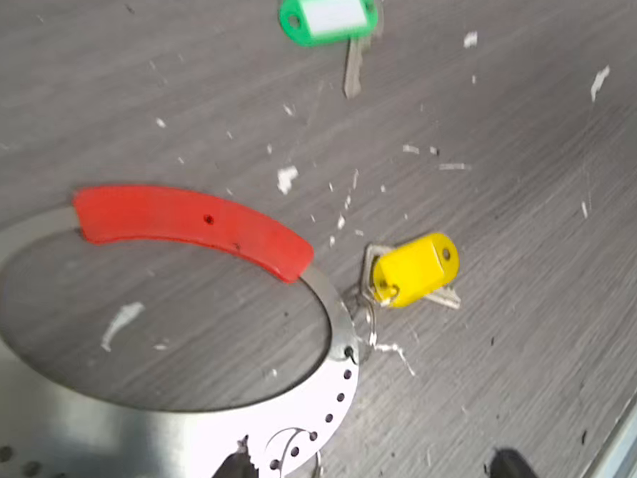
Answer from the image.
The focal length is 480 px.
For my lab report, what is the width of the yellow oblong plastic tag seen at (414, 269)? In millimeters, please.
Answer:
24
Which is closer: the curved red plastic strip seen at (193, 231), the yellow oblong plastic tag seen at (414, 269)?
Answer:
curved red plastic strip
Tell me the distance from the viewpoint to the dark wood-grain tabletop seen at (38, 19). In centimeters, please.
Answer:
16.0
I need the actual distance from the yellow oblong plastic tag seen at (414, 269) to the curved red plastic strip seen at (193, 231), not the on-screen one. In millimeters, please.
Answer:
93
